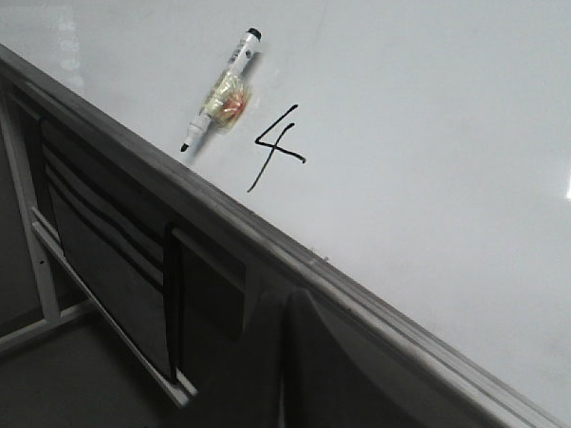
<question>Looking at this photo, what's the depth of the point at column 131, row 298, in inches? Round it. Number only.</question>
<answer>28</answer>
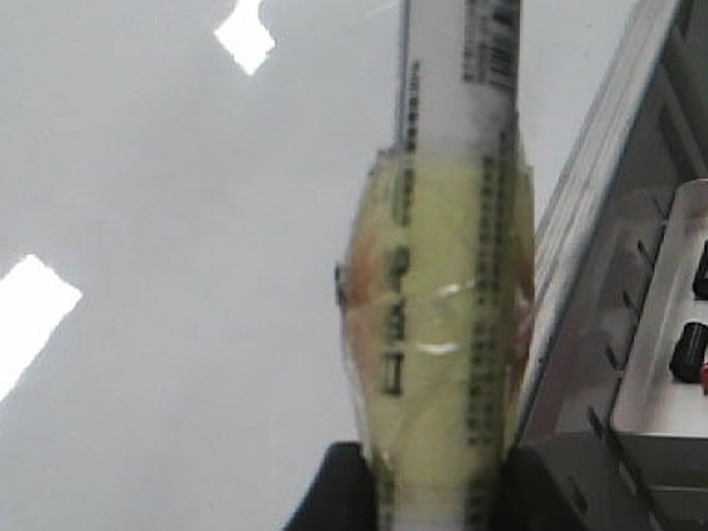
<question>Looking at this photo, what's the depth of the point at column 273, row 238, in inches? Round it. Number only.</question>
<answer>12</answer>
